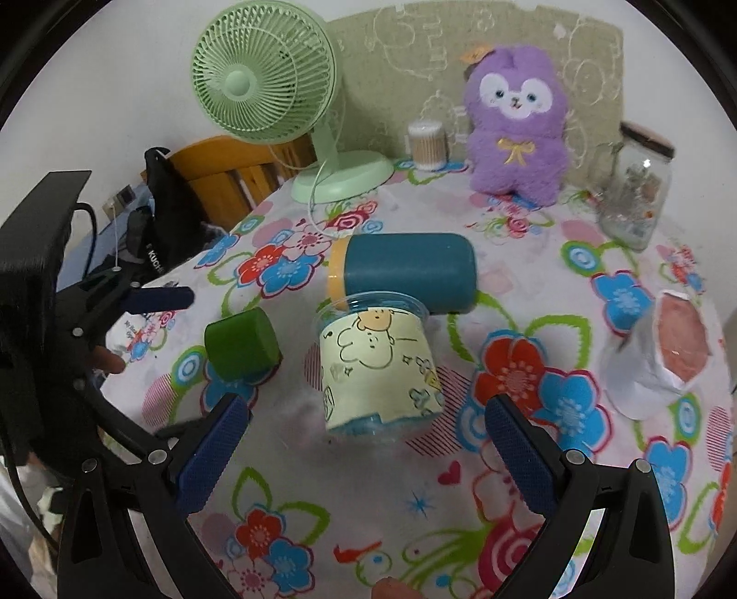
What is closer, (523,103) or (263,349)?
(263,349)

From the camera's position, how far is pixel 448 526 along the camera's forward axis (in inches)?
4.87

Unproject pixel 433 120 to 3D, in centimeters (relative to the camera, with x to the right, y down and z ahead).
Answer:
(10.3, -30.0, 35.5)

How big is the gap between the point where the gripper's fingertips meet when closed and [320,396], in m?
0.08

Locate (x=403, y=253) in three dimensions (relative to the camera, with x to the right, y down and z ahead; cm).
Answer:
(2.6, -4.3, 19.8)

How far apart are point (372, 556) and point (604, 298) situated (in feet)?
0.89

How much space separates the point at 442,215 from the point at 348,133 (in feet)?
0.95

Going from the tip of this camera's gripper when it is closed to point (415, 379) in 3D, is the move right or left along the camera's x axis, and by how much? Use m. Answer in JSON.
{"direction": "right", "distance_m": 0.022}

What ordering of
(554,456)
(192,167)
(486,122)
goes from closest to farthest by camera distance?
(554,456) → (486,122) → (192,167)

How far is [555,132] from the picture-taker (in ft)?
0.73

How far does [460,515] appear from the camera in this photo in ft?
0.41

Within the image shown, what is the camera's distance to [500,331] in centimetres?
19.7

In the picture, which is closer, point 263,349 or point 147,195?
point 263,349

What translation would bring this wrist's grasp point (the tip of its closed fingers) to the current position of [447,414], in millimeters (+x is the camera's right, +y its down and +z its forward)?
(50, 27, 40)

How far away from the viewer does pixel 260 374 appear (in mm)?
219

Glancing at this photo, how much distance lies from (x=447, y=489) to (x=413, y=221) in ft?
0.88

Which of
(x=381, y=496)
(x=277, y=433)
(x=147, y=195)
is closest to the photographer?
(x=381, y=496)

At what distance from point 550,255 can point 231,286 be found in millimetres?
350

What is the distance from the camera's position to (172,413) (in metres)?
0.21

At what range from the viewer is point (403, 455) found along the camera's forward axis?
159mm

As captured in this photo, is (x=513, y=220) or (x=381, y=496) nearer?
(x=381, y=496)

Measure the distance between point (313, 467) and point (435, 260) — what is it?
16.3 centimetres

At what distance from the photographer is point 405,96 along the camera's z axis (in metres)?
0.34

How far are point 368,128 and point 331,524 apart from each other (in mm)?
536

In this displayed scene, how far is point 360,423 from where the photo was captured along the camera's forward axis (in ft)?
0.41

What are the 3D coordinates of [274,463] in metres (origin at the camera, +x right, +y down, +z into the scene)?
(-0.063, 0.102, 0.169)

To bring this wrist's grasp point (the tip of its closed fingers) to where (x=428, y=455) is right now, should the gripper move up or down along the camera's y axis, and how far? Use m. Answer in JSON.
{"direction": "down", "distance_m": 0.049}
